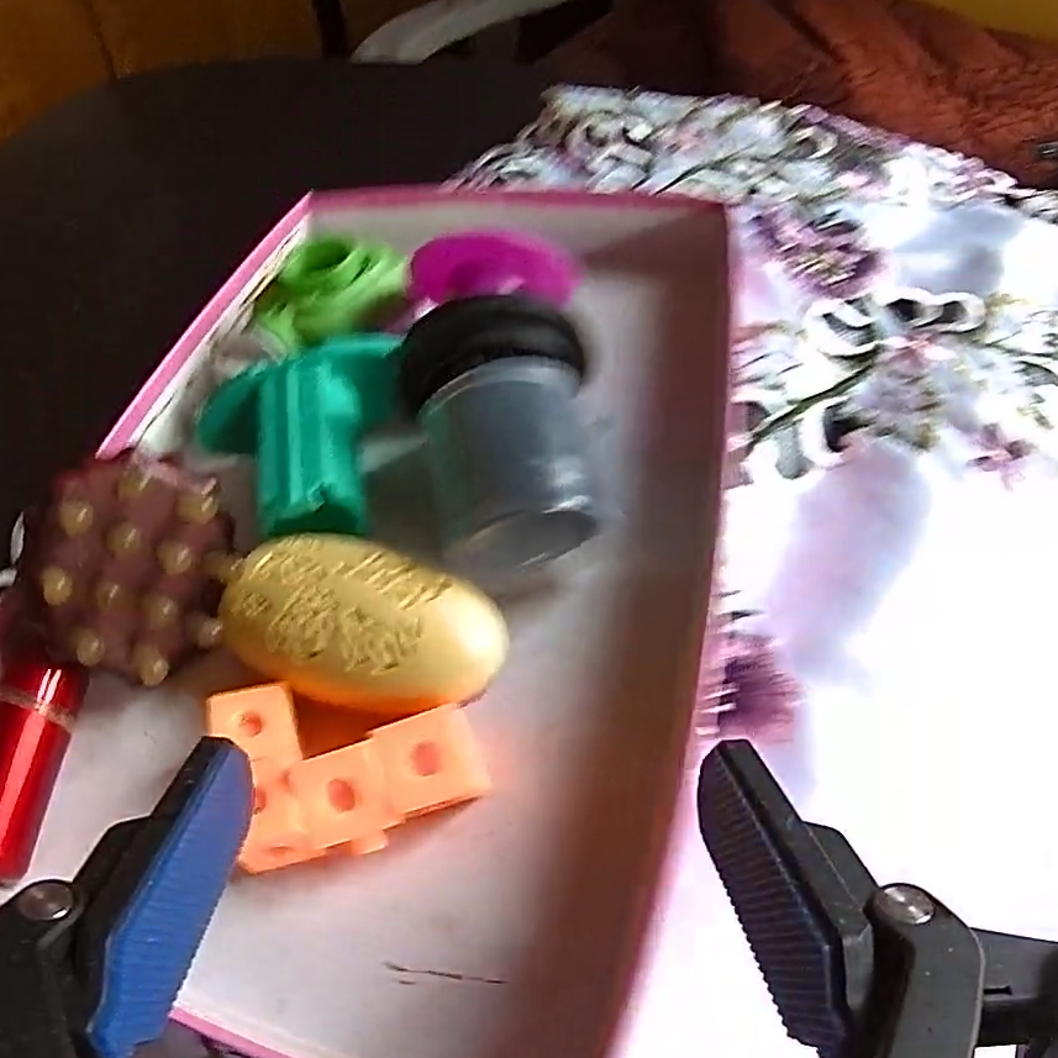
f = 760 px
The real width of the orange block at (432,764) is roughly 21 millimeters.
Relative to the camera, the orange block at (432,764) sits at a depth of 156 millimeters.
